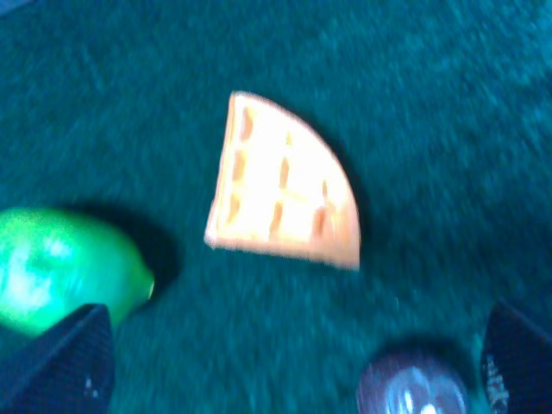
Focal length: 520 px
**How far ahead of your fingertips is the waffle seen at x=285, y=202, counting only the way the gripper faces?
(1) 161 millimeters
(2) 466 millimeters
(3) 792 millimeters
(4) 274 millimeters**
(1) 161 millimeters

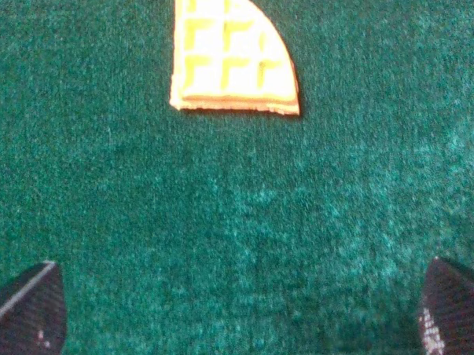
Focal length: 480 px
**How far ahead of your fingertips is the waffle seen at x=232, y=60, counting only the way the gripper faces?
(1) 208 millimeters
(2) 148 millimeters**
(1) 208 millimeters

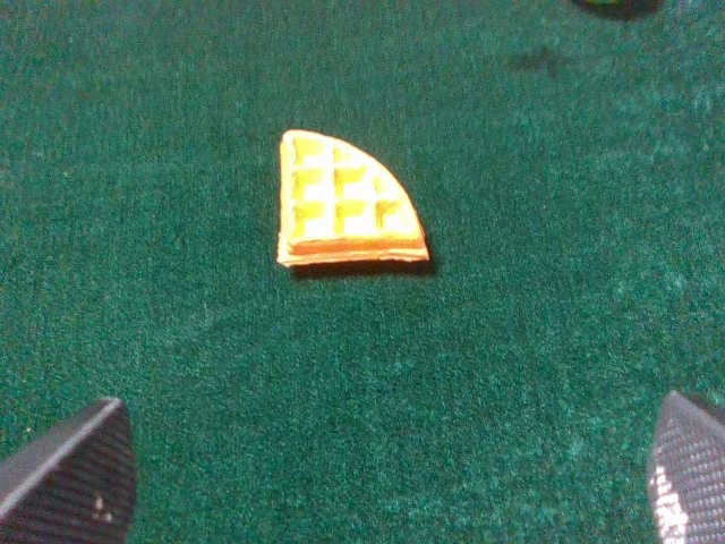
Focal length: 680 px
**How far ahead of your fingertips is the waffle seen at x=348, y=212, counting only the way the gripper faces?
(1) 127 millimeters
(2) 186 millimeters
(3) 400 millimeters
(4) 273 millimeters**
(4) 273 millimeters

